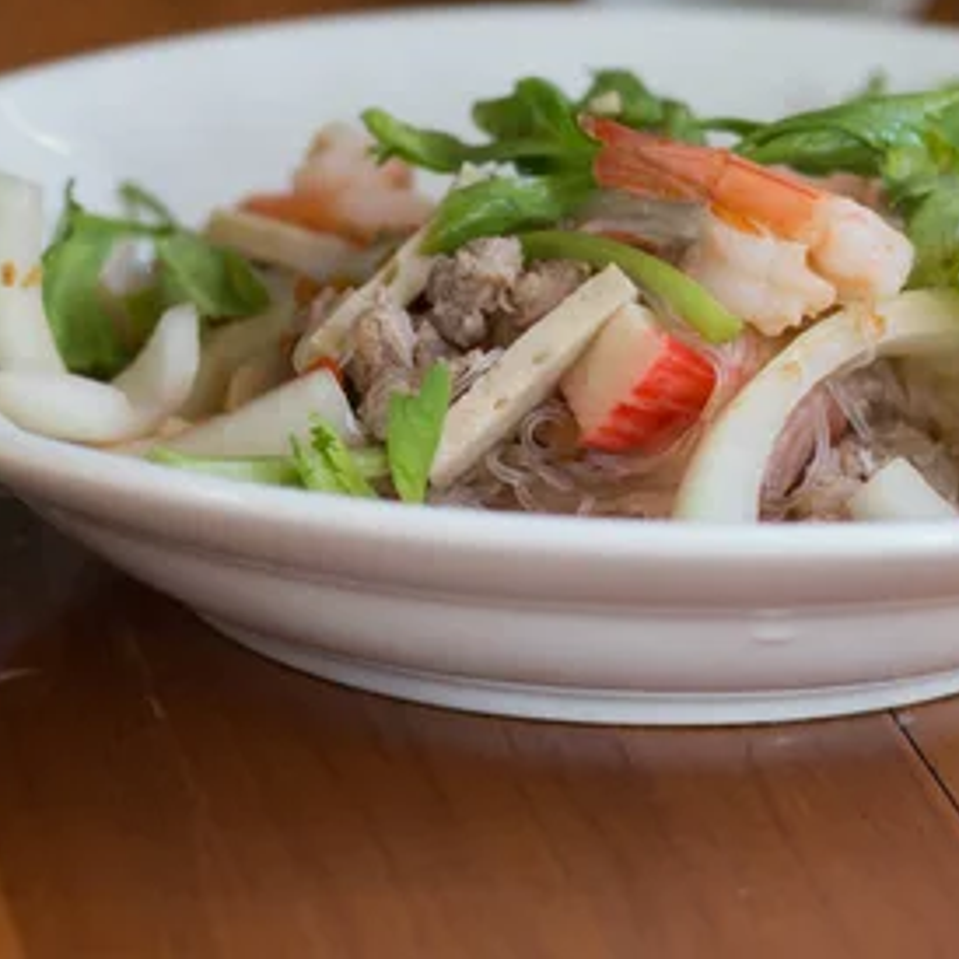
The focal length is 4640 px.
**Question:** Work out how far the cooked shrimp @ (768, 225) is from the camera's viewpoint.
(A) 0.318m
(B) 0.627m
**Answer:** (B) 0.627m

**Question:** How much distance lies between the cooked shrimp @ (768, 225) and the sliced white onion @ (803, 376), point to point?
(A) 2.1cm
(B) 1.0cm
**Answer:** (A) 2.1cm

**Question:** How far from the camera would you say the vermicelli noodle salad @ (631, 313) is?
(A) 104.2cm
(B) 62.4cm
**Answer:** (B) 62.4cm

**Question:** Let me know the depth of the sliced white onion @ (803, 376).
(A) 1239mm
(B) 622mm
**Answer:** (B) 622mm

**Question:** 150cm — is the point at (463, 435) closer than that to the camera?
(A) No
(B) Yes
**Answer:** (B) Yes

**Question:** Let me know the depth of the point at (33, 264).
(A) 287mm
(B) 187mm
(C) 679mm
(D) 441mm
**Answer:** (C) 679mm

